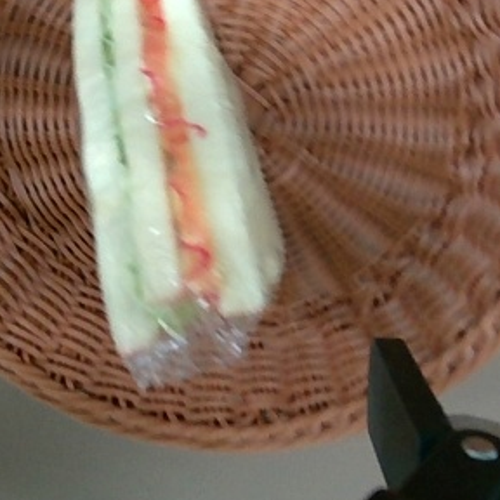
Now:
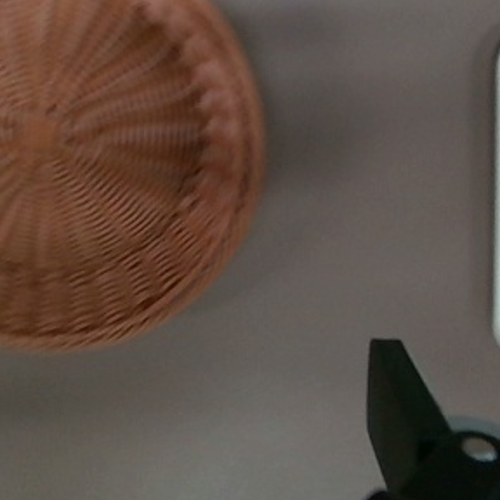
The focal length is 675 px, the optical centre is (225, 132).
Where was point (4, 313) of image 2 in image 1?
[41, 341]
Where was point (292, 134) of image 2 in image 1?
out of view
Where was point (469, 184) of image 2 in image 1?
out of view
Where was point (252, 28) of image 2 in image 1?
out of view
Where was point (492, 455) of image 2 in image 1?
on the gripper
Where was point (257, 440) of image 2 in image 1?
out of view
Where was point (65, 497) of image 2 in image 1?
out of view
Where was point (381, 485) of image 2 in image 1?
on the gripper
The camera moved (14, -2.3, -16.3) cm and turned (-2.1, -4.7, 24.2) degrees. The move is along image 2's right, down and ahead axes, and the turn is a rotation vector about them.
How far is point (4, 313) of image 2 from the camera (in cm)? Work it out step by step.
In image 1: (41, 341)
Lens distortion: small
Without the rotation = (41, 341) rotated by (2.1, 4.7, -24.2) degrees = (193, 356)
Shift in x = 193 − 4 = 189 px
Pixels from centre = 193 − 225 = -32 px
Depth = (focal length × move right − pixels from centre × move ahead) ÷ shift = (675 × 14 − (-32) × (-16.3)) ÷ 189 = (9450 − 521.6) ÷ 189 = 8928.4 ÷ 189 = 47.2 cm
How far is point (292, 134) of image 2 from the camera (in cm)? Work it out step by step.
In image 1: out of view, so can't triangulate
Depth ≈ 47.3 cm
